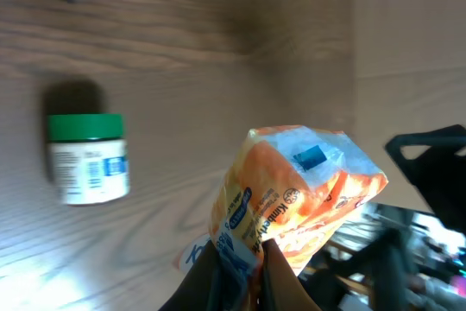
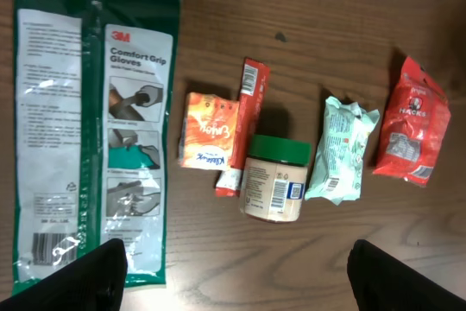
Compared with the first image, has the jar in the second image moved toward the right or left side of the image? Right
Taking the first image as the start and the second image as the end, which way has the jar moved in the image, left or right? Right
